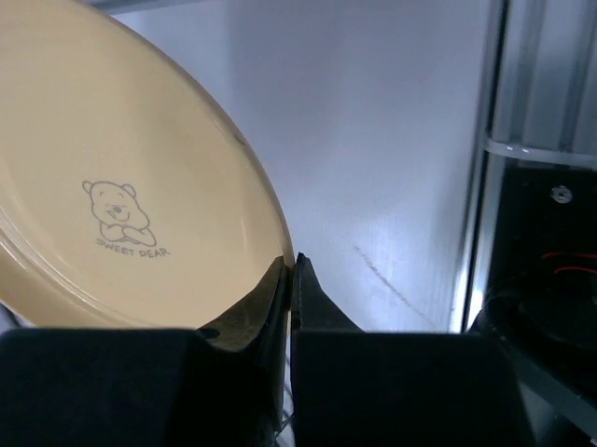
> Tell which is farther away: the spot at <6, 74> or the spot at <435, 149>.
Measured from the camera, the farther of the spot at <6, 74> and the spot at <435, 149> is the spot at <435, 149>.
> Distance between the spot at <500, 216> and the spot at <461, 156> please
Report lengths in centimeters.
A straight line from the spot at <500, 216> to the spot at <461, 156> would be 5.2 cm long.
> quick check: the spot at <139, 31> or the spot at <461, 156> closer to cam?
Of the spot at <139, 31> and the spot at <461, 156>, nearest the camera position is the spot at <461, 156>.
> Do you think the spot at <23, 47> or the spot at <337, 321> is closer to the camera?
Between the spot at <337, 321> and the spot at <23, 47>, the nearer to the camera turns out to be the spot at <337, 321>.
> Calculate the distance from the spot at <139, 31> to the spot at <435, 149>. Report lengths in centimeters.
The straight-line distance between the spot at <139, 31> and the spot at <435, 149> is 31.3 cm.
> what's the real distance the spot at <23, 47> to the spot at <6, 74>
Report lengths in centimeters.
The vector from the spot at <23, 47> to the spot at <6, 74> has a length of 2.0 cm.
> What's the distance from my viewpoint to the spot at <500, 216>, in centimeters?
By my estimate, the spot at <500, 216> is 25.4 cm from the camera.
